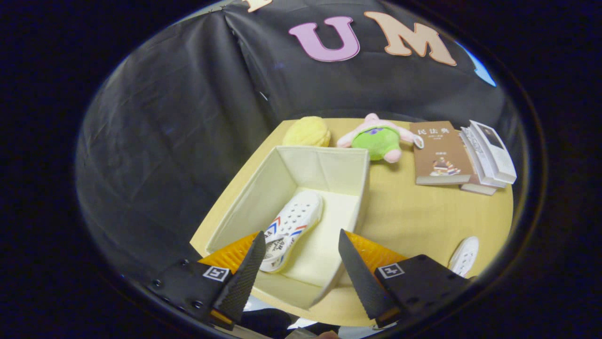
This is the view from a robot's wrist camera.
the point at (346,281) range from camera - 239 mm
distance from the green-and-pink plush near (378,139) to the yellow plush near (307,132) - 238 mm
closer one (the point at (207,84), the green-and-pink plush near (378,139)) - the green-and-pink plush near (378,139)
the yellow plush near (307,132)/the desk near (423,216) closer to camera - the desk
the open storage box near (263,188) vs the point at (232,159) nearer - the open storage box near (263,188)
the point at (409,141) to the point at (280,148) depth separation - 53 mm
the point at (334,214) distance from viewpoint - 341 mm
